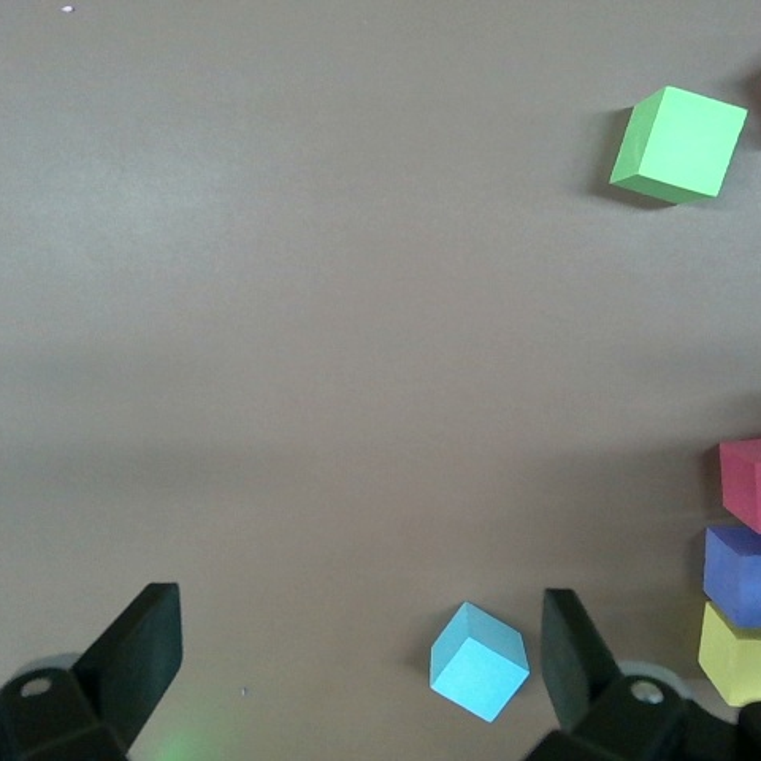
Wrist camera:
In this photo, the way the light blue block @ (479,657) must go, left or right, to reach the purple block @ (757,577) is right.
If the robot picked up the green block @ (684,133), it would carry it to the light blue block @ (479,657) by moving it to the left in the frame.
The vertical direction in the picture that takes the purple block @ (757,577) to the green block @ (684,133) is up.
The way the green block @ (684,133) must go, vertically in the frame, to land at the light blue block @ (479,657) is down.
